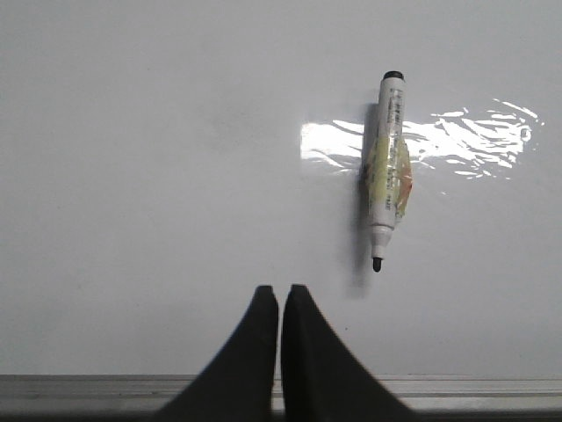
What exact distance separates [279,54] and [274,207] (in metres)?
0.115

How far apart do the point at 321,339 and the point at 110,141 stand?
23.8cm

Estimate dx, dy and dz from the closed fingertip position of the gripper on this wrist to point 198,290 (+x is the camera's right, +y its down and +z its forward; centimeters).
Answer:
(-4.8, 2.4, 13.7)

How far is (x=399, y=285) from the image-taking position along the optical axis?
0.261 m

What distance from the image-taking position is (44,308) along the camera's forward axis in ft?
0.803

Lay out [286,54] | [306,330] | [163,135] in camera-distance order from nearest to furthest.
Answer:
[306,330] → [163,135] → [286,54]

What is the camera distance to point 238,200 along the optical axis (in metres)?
0.273

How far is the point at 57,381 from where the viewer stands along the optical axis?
0.762ft

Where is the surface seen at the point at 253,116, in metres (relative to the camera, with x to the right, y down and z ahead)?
(-0.019, -0.052, 0.294)

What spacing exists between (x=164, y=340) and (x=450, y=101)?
0.244 metres

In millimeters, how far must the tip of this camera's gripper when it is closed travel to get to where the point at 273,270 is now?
144

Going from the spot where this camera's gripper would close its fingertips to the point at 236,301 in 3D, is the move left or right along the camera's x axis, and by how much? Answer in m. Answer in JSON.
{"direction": "left", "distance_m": 0.026}

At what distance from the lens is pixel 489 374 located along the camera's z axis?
9.69 inches

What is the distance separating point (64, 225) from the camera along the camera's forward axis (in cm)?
26.2

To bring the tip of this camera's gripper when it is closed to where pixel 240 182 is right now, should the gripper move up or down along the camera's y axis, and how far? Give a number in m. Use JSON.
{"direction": "up", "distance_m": 0.040}

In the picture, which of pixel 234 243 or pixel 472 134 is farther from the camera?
pixel 472 134

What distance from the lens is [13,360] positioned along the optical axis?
0.773 ft

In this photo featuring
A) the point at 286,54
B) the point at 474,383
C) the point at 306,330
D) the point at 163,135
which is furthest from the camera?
the point at 286,54

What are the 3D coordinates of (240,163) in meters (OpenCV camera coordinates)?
(-0.027, -0.020, 0.282)

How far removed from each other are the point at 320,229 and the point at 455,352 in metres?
0.103

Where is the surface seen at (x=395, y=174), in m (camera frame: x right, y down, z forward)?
(0.067, -0.011, 0.255)

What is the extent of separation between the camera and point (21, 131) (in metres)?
0.280

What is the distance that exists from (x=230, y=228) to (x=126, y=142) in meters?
0.089

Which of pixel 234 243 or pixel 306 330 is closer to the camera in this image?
pixel 306 330

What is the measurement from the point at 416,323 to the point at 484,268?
2.21 inches

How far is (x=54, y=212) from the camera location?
0.264 m

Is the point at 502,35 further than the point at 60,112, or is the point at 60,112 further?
the point at 502,35
